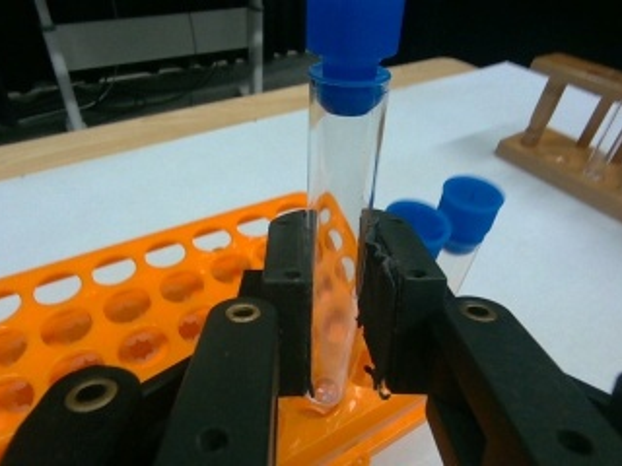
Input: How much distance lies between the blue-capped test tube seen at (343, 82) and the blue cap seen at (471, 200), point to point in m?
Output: Just about 0.067 m.
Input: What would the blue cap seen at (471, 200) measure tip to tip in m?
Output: It's 0.022 m long.
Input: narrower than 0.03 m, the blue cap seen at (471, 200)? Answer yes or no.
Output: yes
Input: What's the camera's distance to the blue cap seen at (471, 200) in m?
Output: Its depth is about 0.114 m.
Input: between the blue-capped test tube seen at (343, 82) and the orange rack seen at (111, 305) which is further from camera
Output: Looks like the orange rack.
